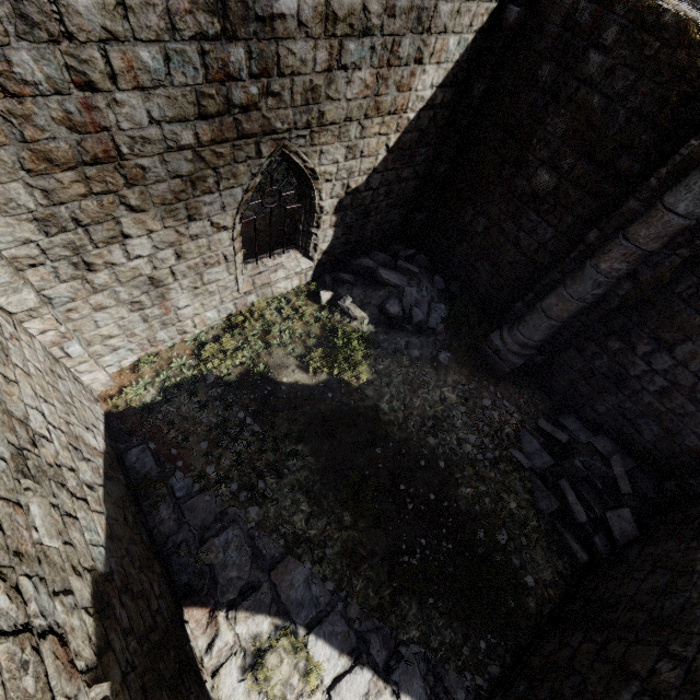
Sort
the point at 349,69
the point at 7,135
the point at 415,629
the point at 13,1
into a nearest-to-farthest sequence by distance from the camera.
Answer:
1. the point at 13,1
2. the point at 7,135
3. the point at 349,69
4. the point at 415,629

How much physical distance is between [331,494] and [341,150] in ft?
22.1

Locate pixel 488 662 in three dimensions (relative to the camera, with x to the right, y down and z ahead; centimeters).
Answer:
(247, 558, 625)

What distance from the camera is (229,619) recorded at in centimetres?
580

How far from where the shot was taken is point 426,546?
22.8 ft

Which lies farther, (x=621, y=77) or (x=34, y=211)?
(x=621, y=77)

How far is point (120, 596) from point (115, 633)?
2.36 ft

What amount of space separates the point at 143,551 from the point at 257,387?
139 inches

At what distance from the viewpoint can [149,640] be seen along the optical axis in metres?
4.04

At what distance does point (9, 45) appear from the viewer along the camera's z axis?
3.21m

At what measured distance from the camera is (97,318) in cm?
619

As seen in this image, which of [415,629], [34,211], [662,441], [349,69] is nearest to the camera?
[34,211]

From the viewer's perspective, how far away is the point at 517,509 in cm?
761

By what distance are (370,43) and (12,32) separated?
13.9 feet

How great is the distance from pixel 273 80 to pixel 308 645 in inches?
343

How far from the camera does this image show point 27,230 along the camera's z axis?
14.6ft

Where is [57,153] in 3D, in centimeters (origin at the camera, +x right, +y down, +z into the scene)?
(-335, -225, 401)

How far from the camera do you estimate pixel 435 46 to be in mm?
5910

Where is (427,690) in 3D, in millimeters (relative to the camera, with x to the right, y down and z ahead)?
(1297, 5730, 5887)

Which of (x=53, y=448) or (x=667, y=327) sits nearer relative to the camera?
(x=53, y=448)

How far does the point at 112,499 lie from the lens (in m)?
5.12

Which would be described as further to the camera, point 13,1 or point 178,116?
point 178,116

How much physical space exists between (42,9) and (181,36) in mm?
1213
